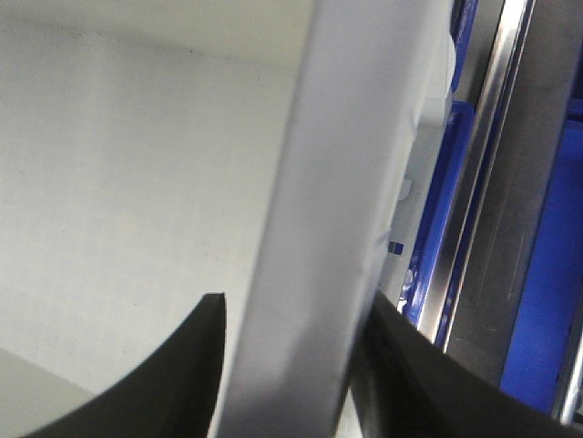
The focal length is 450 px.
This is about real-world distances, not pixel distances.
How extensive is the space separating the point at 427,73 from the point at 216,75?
0.25 metres

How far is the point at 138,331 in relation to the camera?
0.32 meters

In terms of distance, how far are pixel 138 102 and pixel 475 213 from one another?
24.4 centimetres

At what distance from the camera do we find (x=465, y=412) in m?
0.07

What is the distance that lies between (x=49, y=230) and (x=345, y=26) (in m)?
0.34

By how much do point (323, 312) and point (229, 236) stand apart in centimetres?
23.1

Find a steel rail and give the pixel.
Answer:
[470, 177]

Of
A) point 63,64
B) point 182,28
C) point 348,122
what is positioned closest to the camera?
point 348,122

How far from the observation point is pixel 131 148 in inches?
12.73

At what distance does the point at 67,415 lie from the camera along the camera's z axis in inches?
2.45

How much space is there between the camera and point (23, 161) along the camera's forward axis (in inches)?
13.93

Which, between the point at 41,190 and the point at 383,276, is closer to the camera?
the point at 383,276

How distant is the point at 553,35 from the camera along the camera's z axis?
0.30 meters

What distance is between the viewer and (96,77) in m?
0.33

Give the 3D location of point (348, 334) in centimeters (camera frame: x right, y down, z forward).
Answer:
(1.1, 2.5, 8.6)

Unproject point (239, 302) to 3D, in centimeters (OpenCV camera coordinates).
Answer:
(-3.5, 6.6, 29.9)

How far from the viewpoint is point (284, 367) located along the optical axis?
0.257ft

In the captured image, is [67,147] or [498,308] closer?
[498,308]
